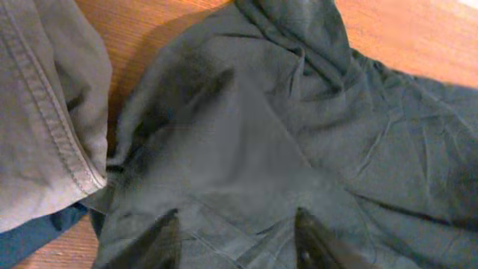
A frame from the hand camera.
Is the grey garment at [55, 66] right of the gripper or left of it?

Looks like left.

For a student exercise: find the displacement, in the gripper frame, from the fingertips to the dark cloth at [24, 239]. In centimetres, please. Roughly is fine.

13 centimetres to the left, 5 centimetres down and 4 centimetres forward in the hand's frame.

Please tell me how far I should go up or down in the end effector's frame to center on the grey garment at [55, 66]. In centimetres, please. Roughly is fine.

5 centimetres up relative to the gripper axis.

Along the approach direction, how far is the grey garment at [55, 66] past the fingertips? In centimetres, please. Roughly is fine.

8 centimetres from the fingertips.

